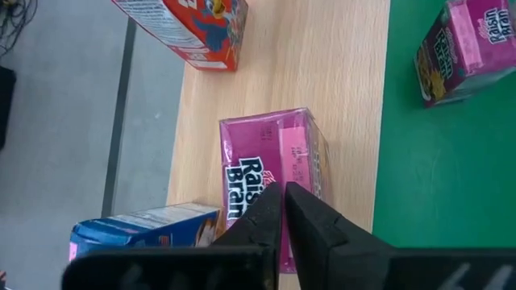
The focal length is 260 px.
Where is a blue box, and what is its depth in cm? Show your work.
Location: (180, 225)
Endpoints: (71, 238), (218, 222)
Apparent size = √((218 - 71)² + (238 - 222)²) = 148 px
True size ≈ 10.5 cm
Depth = focal length · true size / apparent size = 260 · 10.5 / 148 = 18.4 cm
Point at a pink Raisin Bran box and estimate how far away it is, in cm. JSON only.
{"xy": [464, 60], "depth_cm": 22.1}
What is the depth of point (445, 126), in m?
0.325
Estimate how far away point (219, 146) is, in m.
0.255
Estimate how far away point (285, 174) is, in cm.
11.5
